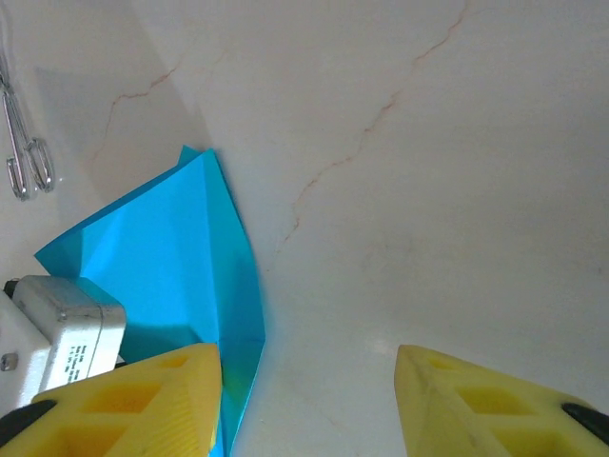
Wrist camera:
Tell me how far into the scene the point at <481, 108> sits, measured from the camera.
roughly 114 millimetres

What's the range from the camera to the point at <432, 297>?
roughly 136 millimetres

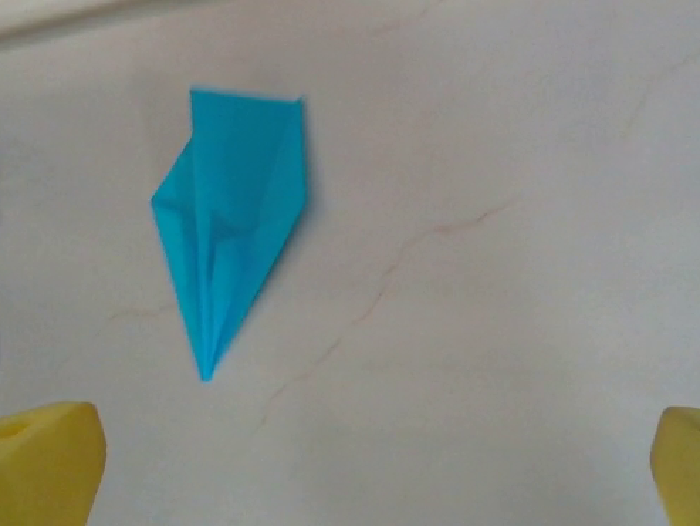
Tell me how far into the scene the point at <408, 307> sits, measured from the camera.
roughly 333 millimetres

What's the range from the camera to the point at <108, 238>?
roughly 458 millimetres

